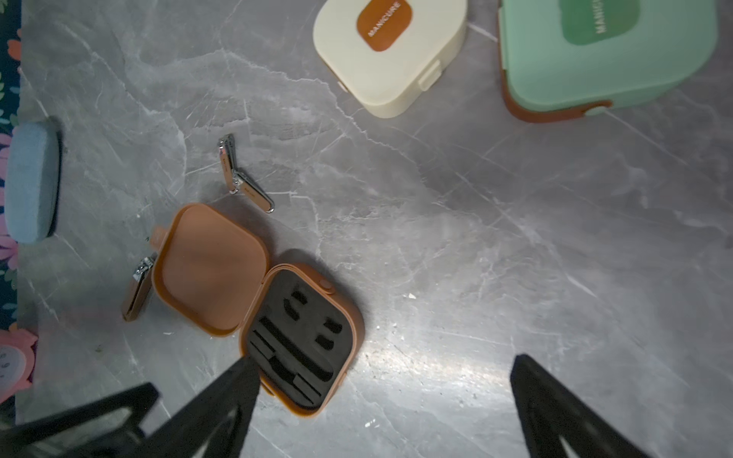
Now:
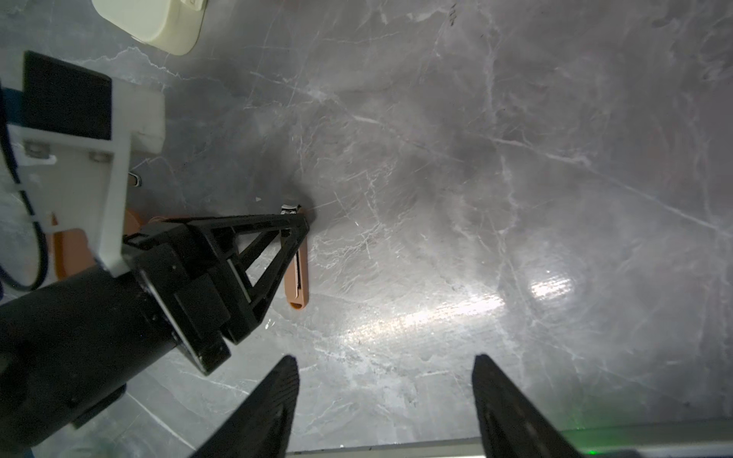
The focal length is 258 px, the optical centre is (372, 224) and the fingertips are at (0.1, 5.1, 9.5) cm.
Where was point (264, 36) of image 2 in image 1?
[488, 148]
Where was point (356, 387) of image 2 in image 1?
out of view
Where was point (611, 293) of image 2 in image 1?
out of view
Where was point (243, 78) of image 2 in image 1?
[445, 174]
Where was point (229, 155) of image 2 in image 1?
[395, 237]
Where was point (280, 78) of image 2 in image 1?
[491, 196]
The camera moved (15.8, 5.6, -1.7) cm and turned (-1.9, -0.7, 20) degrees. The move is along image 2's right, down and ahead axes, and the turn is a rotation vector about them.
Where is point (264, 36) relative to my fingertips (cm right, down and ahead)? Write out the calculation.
Same point in image 1: (488, 148)
Lens distortion: small
With the camera's turn undone = (488, 148) rotated by (1.9, 0.7, -20) degrees = (458, 102)
Disparity in x = 458 − 264 = 194 px
Pixels from centre = 458 − 372 = 86 px
Depth = (focal length × move right − pixels from centre × move ahead) ÷ disparity = (258 × 15.8 − 86 × (-1.7)) ÷ 194 = (4076.4 − (-146.2)) ÷ 194 = 4222.6 ÷ 194 = 21.8 cm
Right of the camera ≈ -9.2 cm
Down from the camera ≈ -14.9 cm
From the fingertips = (right, down, depth) − fingertips = (-9.2, -14.9, 21.8) − (0.1, 5.1, 9.5) = (-9.3, -20.0, 12.3) cm
Would closing now pinch that exact spot? no
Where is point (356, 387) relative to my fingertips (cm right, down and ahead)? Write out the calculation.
Same point in image 1: out of view, so can't triangulate
Estimated depth ≈ 22.9 cm
Right of the camera ≈ -1.5 cm
Down from the camera ≈ 13.6 cm
From the fingertips = (right, down, depth) − fingertips = (-1.5, 13.6, 22.9) − (0.1, 5.1, 9.5) = (-1.6, 8.5, 13.4) cm
Would closing now pinch that exact spot? no
